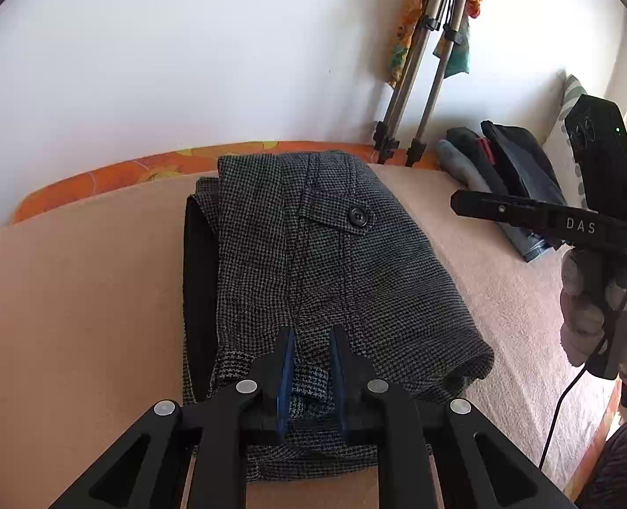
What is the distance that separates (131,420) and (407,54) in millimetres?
516

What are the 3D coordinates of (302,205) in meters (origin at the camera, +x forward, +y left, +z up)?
(0.194, 0.008, 0.036)

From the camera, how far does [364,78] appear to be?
35.6 centimetres

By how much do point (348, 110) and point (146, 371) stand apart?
1.434 feet

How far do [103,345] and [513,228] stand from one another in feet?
1.700

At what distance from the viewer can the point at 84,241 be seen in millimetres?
213

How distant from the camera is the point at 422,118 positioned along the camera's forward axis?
0.369 m

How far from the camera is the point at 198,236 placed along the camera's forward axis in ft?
0.625

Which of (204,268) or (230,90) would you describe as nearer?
(204,268)

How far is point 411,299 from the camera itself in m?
0.158

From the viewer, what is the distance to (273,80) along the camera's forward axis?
322 mm

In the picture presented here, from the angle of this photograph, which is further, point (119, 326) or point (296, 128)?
point (296, 128)

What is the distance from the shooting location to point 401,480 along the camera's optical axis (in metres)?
0.041

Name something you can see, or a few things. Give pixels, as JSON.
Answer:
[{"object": "peach blanket", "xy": [75, 325]}]

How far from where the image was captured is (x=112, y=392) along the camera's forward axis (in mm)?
135

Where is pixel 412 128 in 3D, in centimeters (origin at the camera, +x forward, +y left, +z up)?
(45.5, -18.9, 24.3)

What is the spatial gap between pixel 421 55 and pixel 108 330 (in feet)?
1.555

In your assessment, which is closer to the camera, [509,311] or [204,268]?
[204,268]
